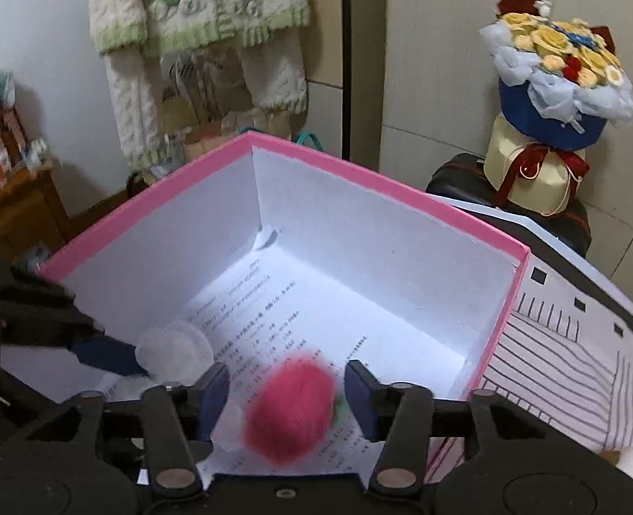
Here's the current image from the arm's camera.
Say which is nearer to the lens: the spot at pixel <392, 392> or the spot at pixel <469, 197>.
The spot at pixel <392, 392>
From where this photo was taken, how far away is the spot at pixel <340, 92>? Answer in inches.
Approx. 41.7 in
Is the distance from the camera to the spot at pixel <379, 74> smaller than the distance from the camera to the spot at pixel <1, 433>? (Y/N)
N
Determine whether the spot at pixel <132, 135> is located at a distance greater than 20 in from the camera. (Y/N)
Y
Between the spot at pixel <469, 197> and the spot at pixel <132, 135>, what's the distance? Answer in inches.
Approx. 31.6 in
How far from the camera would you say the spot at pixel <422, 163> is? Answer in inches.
Approx. 36.6 in
